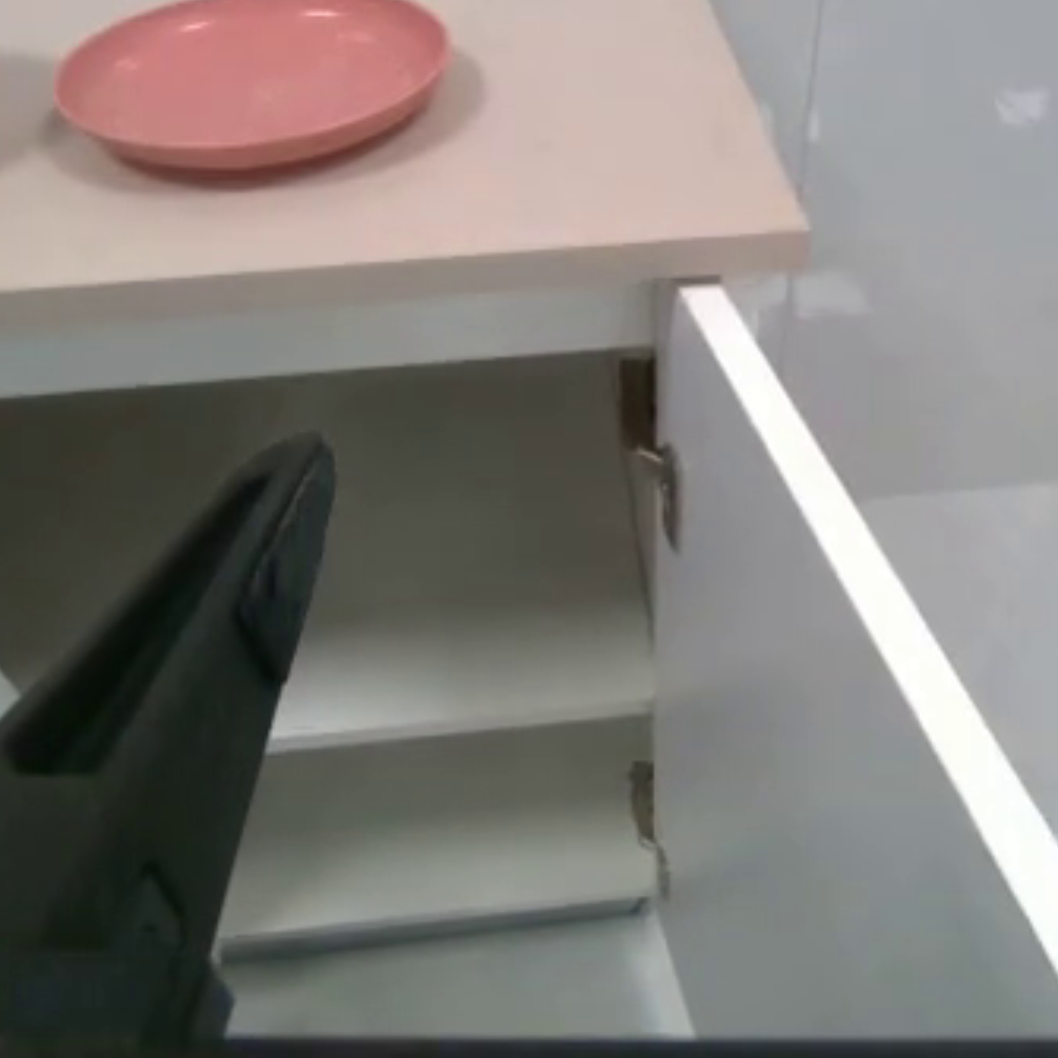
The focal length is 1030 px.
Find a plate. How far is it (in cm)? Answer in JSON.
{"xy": [251, 71], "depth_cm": 47.2}
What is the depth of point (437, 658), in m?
0.68
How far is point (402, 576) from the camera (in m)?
0.72
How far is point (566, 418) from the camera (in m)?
0.81
